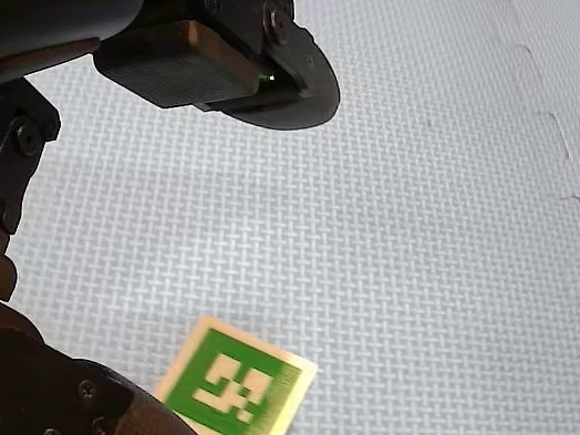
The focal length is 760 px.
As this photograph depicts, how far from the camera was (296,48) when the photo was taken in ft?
0.447

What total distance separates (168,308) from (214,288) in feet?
0.054

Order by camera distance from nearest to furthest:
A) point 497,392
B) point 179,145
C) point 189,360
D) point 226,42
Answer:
1. point 226,42
2. point 189,360
3. point 497,392
4. point 179,145

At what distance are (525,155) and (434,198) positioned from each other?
2.45 inches

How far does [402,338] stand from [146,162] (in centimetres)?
11.0

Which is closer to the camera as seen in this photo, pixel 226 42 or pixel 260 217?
pixel 226 42

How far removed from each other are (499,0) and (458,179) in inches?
7.13

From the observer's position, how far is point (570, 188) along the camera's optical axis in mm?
305

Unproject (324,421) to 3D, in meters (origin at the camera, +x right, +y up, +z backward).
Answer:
(0.011, -0.058, -0.210)

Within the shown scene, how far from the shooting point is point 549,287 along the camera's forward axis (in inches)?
10.34

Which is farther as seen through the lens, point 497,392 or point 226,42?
point 497,392

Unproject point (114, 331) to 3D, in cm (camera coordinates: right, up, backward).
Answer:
(-5.2, -3.4, -21.7)

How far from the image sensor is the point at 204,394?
172 mm

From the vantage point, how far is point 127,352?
21.3 cm

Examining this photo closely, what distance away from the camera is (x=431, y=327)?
24.0cm

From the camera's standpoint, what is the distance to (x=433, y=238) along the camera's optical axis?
0.267 meters

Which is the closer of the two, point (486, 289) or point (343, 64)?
point (486, 289)

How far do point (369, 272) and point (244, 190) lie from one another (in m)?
0.053

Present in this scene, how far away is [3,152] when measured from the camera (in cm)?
11.8

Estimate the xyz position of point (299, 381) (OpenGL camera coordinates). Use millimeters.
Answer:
(3, -40, -181)

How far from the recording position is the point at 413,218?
27.2cm

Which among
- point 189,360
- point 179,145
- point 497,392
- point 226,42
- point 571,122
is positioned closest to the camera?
point 226,42

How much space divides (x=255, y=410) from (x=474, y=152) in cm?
17.5
